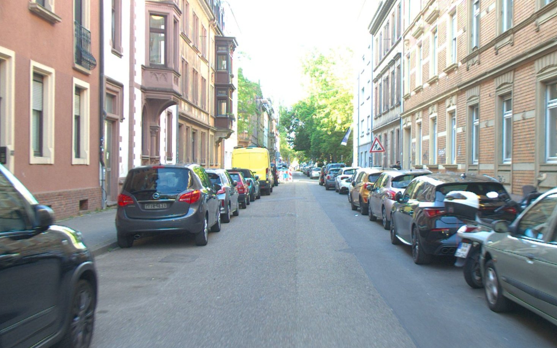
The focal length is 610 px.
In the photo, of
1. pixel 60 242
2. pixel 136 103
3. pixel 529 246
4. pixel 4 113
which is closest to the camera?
pixel 60 242

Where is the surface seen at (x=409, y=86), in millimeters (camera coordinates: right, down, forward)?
(7082, -4520, 32853)

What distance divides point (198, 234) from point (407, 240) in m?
4.00

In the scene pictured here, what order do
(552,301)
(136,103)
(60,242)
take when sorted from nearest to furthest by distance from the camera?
(60,242) < (552,301) < (136,103)

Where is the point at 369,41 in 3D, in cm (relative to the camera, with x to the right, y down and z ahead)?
(744, -1034, 4946)

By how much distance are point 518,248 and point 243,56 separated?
226 ft

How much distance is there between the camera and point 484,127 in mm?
19257

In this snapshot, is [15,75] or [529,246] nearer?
[529,246]

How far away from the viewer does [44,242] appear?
4.42 meters

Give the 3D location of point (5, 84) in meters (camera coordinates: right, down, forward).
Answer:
(-5.74, -1.80, 13.16)

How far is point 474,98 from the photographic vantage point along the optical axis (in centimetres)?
2037

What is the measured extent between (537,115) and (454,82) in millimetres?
8178

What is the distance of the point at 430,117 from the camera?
26.9m

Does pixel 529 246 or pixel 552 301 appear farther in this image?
pixel 529 246

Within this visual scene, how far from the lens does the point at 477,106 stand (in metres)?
20.7

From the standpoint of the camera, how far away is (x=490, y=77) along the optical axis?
60.4ft

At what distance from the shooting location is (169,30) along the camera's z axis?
2477 centimetres

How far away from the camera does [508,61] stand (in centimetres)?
1640

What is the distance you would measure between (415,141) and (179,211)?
67.7 feet

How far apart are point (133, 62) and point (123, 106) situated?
1878mm

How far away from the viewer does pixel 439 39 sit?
25275mm

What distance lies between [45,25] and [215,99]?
30.9 m

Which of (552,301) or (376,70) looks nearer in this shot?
(552,301)
